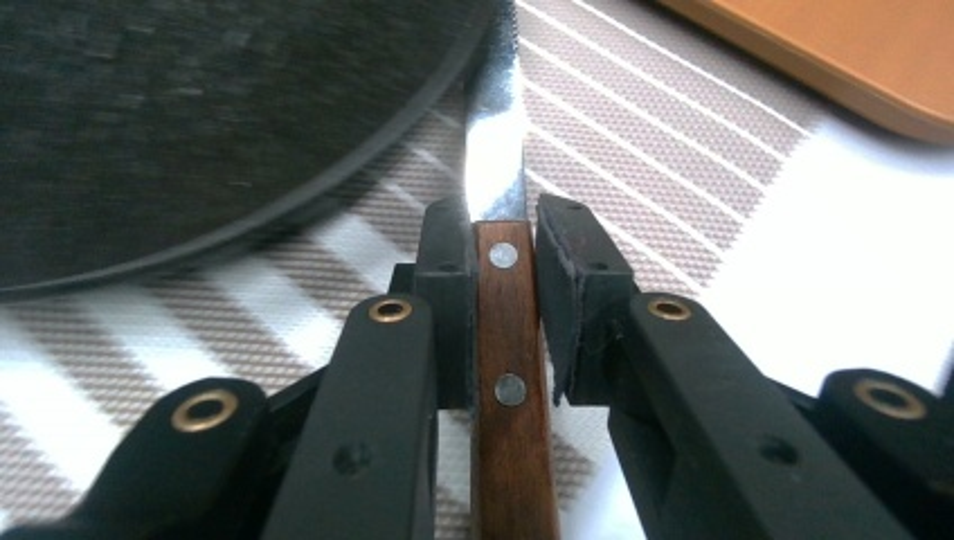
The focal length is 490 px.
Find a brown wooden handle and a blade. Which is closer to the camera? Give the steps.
Brown wooden handle: pixel (511, 466), depth ≈ 8.2 cm
Blade: pixel (496, 185), depth ≈ 10.8 cm
Comparison: 8.2 < 10.8
Closer: brown wooden handle
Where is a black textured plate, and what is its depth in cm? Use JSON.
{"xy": [194, 109], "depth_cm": 12.0}
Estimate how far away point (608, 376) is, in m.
0.084
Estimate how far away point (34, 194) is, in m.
0.105
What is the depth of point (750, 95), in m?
0.143
